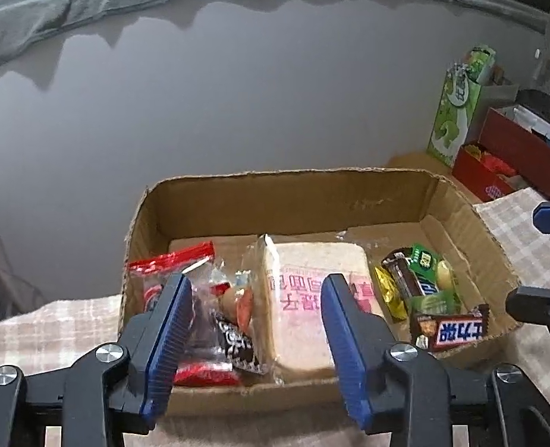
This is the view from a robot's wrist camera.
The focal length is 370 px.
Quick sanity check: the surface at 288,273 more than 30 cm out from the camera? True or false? false
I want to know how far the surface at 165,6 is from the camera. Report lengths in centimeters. 48.2 cm
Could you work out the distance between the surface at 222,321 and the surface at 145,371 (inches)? 5.5 in
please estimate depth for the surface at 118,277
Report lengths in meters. 0.793 m
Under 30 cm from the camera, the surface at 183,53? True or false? false
